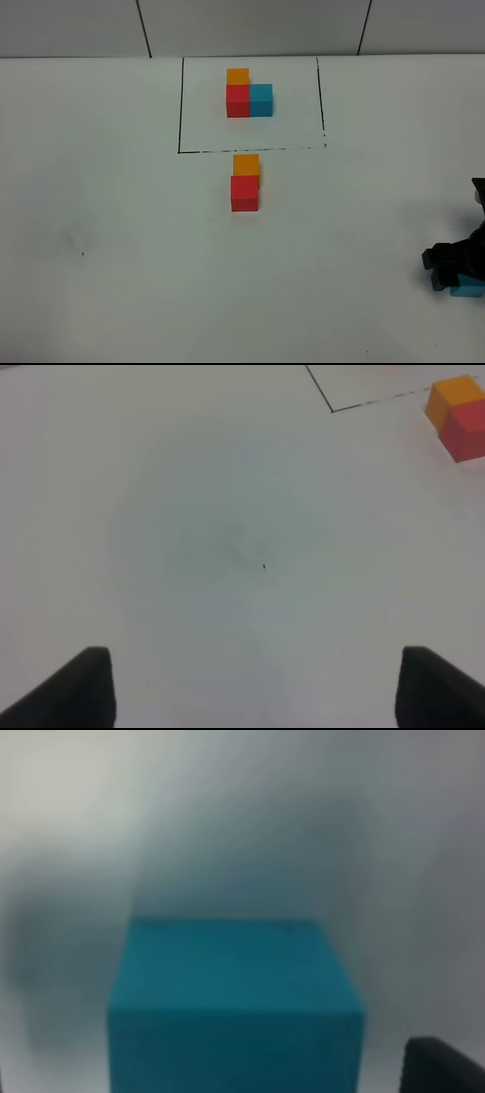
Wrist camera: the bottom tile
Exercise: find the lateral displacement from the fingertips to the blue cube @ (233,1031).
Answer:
right: 5 mm
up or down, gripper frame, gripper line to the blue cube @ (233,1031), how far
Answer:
up: 22 mm
